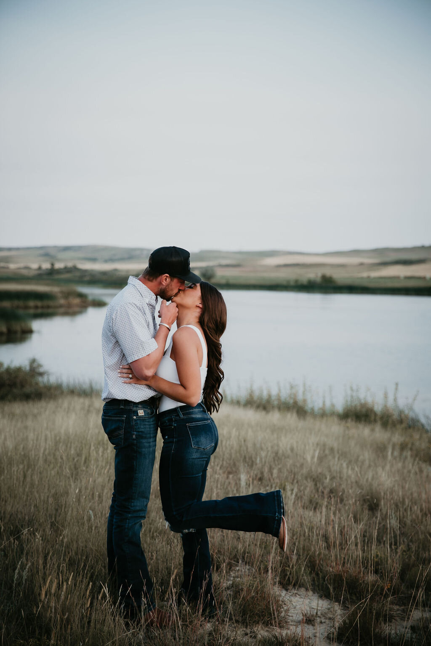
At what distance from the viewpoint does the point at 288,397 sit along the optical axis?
44.8 ft

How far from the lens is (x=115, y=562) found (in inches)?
103

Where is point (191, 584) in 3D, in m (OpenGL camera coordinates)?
(-0.15, -1.63, -2.71)

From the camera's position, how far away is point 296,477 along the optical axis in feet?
17.6

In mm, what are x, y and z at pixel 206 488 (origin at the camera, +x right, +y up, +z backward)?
(-99, -1737, -4570)

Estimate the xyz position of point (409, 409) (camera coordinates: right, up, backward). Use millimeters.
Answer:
(5232, -2318, -11766)

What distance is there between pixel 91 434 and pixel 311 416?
6856 millimetres

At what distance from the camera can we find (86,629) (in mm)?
2381

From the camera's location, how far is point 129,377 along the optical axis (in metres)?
2.55

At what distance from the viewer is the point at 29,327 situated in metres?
36.6

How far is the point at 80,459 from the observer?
17.5 feet

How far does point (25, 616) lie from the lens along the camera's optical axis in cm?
251

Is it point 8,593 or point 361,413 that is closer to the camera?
point 8,593

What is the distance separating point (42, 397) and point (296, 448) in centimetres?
806

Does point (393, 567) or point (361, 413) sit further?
point (361, 413)

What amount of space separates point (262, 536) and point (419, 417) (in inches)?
455

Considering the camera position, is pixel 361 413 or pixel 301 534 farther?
pixel 361 413

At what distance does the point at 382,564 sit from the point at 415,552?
51 centimetres

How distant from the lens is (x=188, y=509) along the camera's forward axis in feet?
8.43

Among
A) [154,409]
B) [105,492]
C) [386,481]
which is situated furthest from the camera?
[386,481]

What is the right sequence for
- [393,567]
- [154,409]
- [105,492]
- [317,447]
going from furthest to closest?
1. [317,447]
2. [105,492]
3. [393,567]
4. [154,409]

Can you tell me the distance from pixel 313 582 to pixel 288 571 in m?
0.20

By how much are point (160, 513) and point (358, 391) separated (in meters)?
11.0
